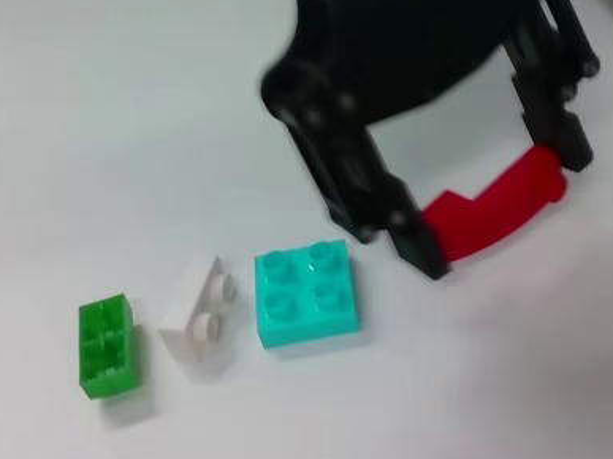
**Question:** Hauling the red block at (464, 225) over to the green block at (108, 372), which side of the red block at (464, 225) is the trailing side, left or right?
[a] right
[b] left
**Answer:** a

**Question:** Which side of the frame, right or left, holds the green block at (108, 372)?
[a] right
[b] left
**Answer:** b

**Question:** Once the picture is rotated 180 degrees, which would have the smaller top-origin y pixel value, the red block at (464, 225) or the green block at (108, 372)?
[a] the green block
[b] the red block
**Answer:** a

